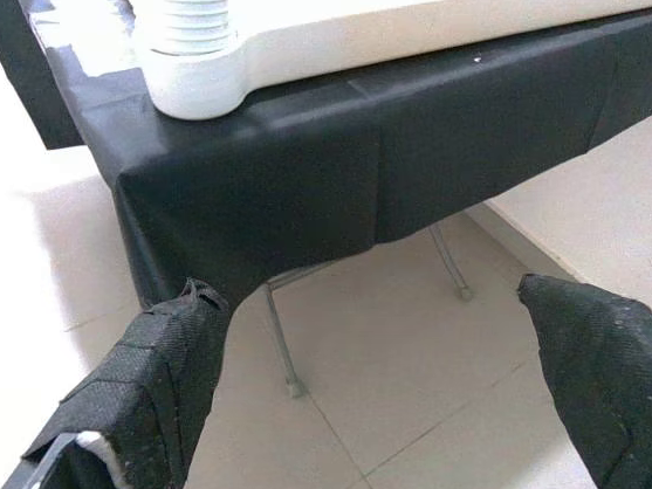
Relative to the camera, is pixel x=59, y=289 nearer than pixel x=226, y=101?
Answer:
No.
What distance is there between pixel x=59, y=289 and pixel x=206, y=16? Answer in mm. No need to be exact. Reply in plain English.
Answer:
approx 920 mm
Depth of pixel x=587, y=393 from the viewer? Answer in mm. No need to be exact. Reply in plain English.
Answer:
Estimated at 77 mm.
